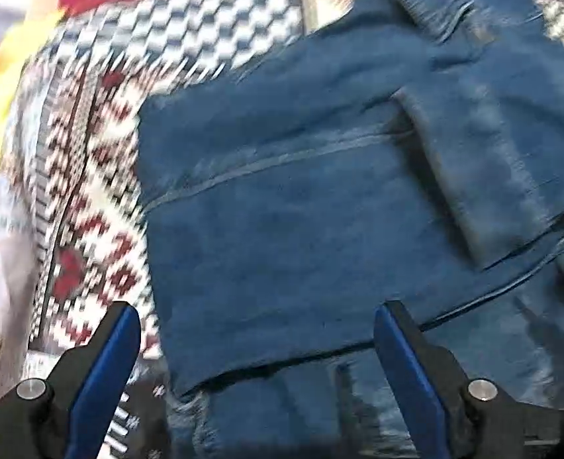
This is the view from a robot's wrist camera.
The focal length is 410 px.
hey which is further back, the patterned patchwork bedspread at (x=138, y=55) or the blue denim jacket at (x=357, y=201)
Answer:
The patterned patchwork bedspread.
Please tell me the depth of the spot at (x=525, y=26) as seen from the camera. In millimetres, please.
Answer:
287 mm.
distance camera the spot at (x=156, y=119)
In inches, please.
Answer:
9.5 in.
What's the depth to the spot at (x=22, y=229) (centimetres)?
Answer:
21.9 cm.
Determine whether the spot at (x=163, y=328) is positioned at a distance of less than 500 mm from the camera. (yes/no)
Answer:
Yes.
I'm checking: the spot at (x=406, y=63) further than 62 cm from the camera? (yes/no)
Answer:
No.
